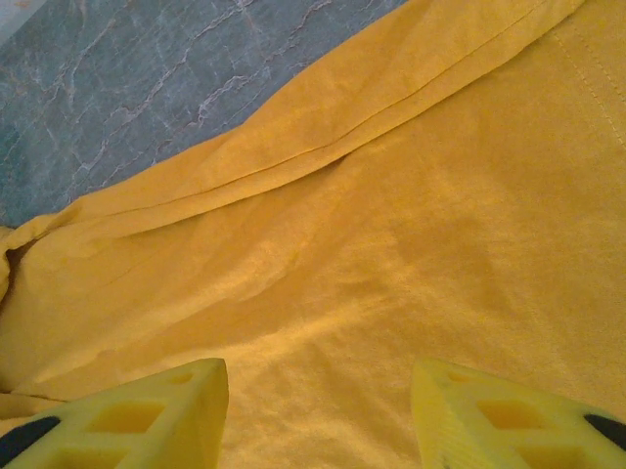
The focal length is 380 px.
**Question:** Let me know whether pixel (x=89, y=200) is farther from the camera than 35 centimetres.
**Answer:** no

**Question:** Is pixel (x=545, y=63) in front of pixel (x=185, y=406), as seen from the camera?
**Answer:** no

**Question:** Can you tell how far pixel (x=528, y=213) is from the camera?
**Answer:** 15.2 centimetres

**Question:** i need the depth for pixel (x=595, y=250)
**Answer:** 14.3 centimetres

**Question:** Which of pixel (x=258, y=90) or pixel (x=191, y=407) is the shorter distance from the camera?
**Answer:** pixel (x=191, y=407)

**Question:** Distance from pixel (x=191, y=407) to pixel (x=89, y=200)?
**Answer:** 25.3 centimetres

